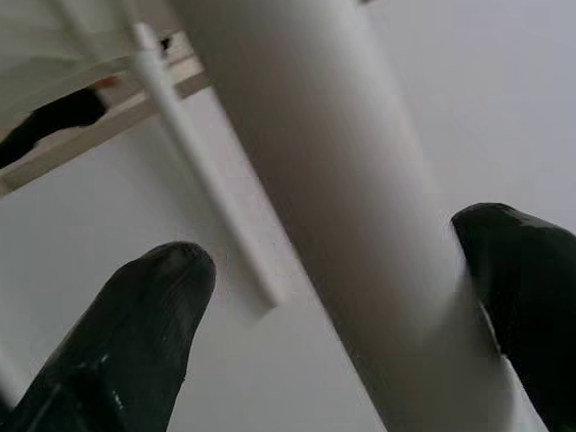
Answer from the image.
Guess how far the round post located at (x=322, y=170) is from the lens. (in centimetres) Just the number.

6.7

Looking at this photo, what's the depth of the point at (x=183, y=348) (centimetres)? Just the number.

8.2

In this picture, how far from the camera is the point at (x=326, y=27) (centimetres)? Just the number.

6.6

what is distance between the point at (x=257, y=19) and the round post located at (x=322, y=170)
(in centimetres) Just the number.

2.5

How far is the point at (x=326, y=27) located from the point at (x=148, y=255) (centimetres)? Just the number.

5.2

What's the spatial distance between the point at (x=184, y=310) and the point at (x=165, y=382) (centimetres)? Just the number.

1.4

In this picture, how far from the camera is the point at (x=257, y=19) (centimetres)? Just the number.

6.3

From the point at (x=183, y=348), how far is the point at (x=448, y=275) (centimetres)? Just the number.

5.2

